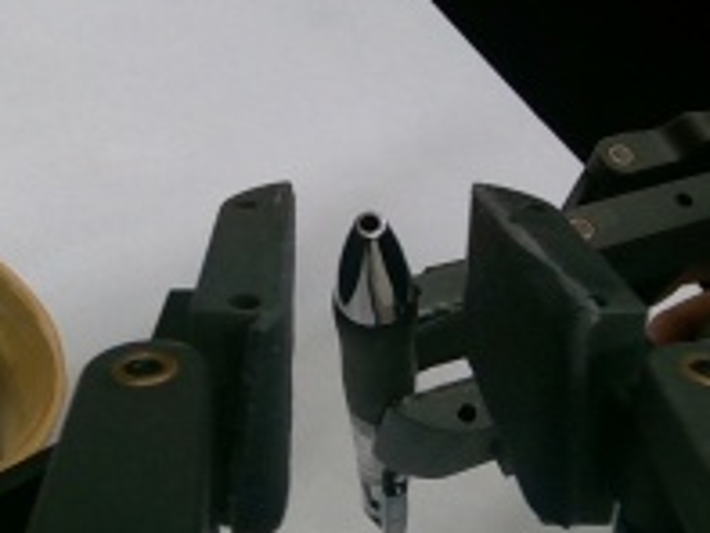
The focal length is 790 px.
Between the spot at pixel (x=293, y=131) and the spot at pixel (x=124, y=246), the one more in the foreground is the spot at pixel (x=124, y=246).
Of the two, the spot at pixel (x=560, y=178) and the spot at pixel (x=650, y=235), the farther is the spot at pixel (x=560, y=178).
The estimated depth of the spot at pixel (x=113, y=394) from the camera is 2.6 inches.
The spot at pixel (x=12, y=192) is at a depth of 10.7 inches.
